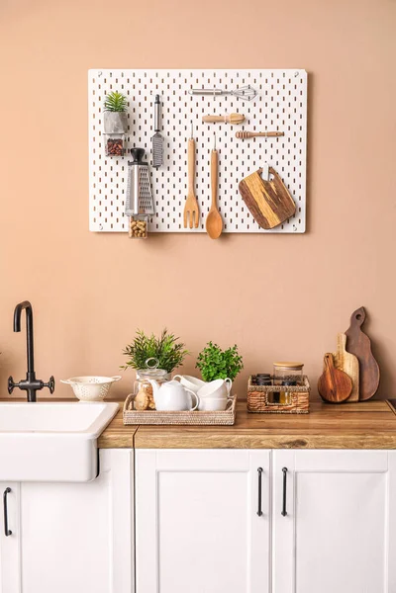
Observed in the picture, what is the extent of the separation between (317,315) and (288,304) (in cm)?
11

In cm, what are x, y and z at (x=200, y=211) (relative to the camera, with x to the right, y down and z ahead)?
(1, -30, 241)

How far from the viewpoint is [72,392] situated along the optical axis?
246 cm

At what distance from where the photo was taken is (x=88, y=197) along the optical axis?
2432 millimetres

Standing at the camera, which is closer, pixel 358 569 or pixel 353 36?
pixel 358 569

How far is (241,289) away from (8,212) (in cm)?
88

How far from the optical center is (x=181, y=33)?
2.38 metres

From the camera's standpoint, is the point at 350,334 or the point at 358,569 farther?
the point at 350,334

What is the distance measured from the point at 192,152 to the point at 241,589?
143 centimetres

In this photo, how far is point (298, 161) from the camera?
2385 mm

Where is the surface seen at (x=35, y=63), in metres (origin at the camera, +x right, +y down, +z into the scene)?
(-0.58, -0.83, 2.41)

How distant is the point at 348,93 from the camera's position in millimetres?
2381

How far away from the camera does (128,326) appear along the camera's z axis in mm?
2457

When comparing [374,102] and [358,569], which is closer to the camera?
[358,569]

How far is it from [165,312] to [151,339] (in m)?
0.19

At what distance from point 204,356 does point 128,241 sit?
52cm

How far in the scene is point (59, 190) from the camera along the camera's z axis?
2.43 metres

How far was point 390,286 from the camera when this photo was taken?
2414 mm

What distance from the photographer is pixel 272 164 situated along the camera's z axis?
2.39 m

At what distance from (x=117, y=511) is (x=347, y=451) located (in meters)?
0.67

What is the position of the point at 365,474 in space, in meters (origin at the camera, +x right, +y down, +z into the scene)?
(0.47, 0.51, 1.91)
